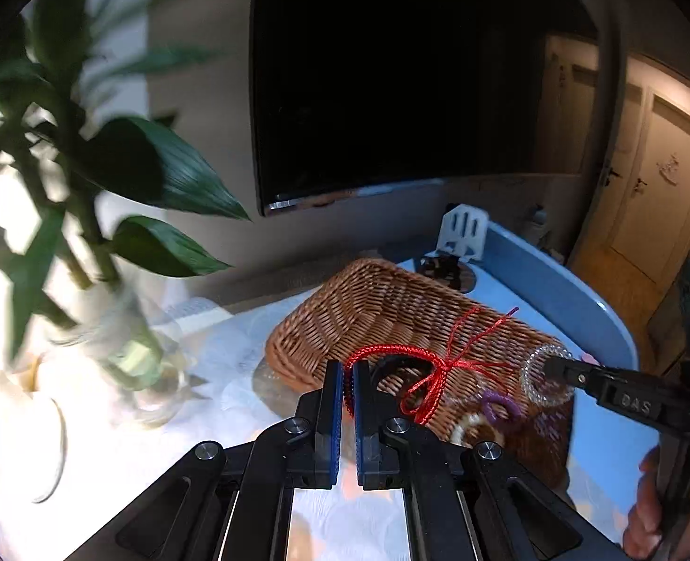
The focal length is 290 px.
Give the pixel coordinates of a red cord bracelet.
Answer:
(418, 361)

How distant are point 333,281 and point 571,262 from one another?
5.648 feet

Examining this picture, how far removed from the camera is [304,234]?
0.40 metres

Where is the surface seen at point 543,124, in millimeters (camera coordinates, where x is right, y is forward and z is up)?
(373, 393, 301)

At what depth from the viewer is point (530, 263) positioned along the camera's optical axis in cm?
38.9

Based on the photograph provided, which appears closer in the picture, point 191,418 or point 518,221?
point 191,418

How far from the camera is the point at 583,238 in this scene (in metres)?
1.23

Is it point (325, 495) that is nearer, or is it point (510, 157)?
point (325, 495)

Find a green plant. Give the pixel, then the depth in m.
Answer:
[125, 361], 0.200 m

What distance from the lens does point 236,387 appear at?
28.1 cm

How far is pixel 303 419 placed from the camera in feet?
0.27

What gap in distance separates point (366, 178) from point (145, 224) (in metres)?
0.21

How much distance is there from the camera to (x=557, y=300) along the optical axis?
1.184 feet

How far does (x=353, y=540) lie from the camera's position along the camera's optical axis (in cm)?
16.5

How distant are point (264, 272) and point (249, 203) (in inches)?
4.10

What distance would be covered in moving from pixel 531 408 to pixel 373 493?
187mm

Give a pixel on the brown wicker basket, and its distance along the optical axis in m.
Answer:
(356, 301), 0.356 m

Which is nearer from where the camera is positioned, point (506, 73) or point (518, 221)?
point (506, 73)

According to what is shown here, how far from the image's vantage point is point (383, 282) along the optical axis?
35.6cm

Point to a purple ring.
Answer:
[498,403]

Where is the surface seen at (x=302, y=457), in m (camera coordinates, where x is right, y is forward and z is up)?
(-0.012, 0.069, -0.049)

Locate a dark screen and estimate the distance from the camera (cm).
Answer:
[393,88], 23.3 cm

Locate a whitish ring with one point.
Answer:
[463, 426]
